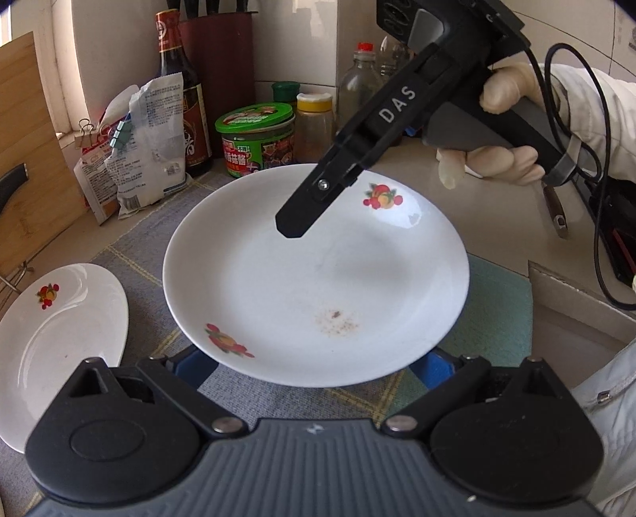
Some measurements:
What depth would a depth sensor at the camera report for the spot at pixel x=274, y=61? approximately 14.6 inches
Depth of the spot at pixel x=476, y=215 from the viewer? approximately 12.6 inches
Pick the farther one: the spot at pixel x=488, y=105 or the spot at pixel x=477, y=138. the spot at pixel x=477, y=138
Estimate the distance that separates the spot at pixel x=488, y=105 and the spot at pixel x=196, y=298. approximately 7.4 inches
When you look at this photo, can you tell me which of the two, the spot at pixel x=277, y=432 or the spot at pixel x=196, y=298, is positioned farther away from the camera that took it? the spot at pixel x=196, y=298
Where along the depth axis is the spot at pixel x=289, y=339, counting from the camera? approximately 5.7 inches
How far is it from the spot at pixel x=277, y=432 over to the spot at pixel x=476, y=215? approximately 13.7 inches
